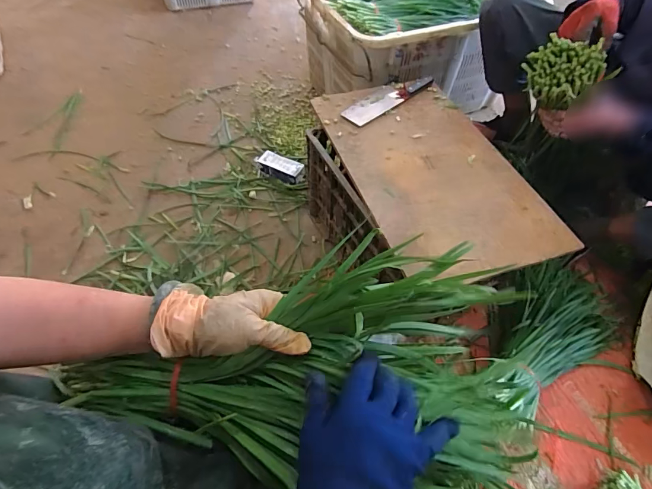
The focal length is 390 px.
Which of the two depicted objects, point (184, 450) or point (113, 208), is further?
point (113, 208)

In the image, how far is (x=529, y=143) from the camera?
46.09 inches

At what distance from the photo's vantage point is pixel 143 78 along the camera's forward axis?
1457 mm

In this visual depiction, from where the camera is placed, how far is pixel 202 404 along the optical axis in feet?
1.188

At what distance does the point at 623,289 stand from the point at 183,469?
3.400ft

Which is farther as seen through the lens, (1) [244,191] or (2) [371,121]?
(1) [244,191]

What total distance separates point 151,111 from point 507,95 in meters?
1.154

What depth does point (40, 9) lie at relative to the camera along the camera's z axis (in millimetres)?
1729

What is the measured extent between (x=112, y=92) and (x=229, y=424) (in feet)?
4.661

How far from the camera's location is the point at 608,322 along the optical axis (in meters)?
0.872

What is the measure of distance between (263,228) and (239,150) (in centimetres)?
32.4

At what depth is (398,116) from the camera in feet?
2.949

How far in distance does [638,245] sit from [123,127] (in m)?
1.468

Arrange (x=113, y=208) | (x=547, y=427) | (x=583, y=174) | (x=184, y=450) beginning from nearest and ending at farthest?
(x=184, y=450), (x=547, y=427), (x=583, y=174), (x=113, y=208)

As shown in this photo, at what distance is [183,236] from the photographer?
1048 millimetres

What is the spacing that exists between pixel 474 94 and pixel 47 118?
141.2 cm

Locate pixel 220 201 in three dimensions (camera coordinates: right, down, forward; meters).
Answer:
(-0.296, -0.122, 1.121)

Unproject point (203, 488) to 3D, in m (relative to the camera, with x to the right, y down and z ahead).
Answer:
(-0.098, 0.197, 0.319)

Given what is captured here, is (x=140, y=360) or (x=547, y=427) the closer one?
(x=140, y=360)

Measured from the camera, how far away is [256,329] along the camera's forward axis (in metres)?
0.339

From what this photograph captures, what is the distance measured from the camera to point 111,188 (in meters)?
1.145

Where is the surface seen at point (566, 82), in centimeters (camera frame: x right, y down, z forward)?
(40.9, -27.6, 63.9)

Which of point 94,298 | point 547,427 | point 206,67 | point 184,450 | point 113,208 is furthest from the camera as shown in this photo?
point 206,67
